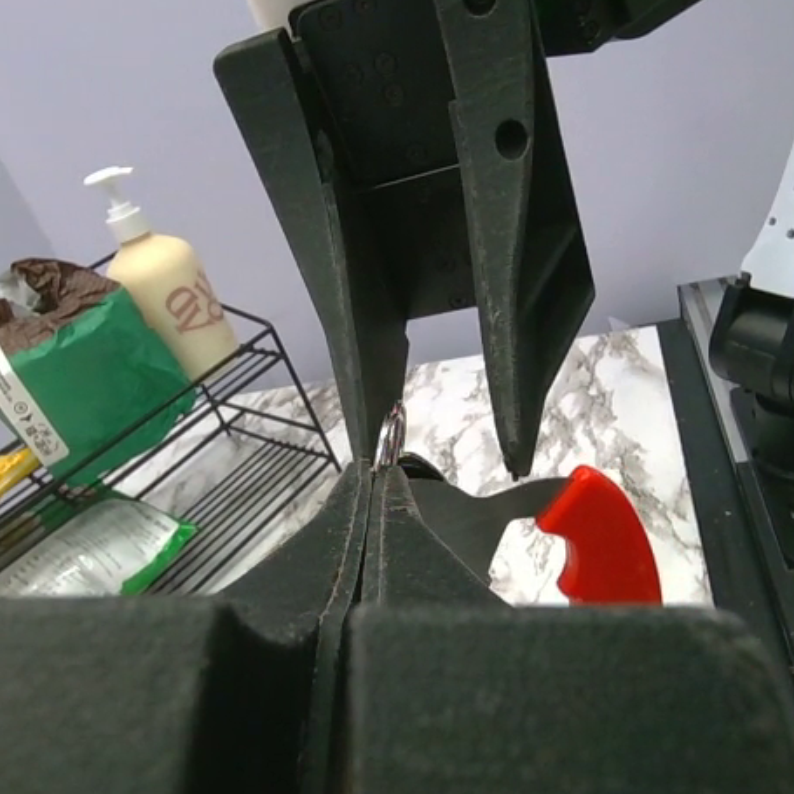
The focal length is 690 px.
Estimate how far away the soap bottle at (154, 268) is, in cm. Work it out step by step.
Real size ≈ 6.3 cm
Endpoints: (128, 288), (187, 244)
Size in the image = √((187 − 128)² + (288 − 244)²) = 74 px
Distance = focal length × real size / size in the image = 690 × 6.3 / 74 = 58.7 cm
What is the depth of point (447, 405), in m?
0.72
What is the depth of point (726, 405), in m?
0.59
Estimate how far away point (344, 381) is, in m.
0.18
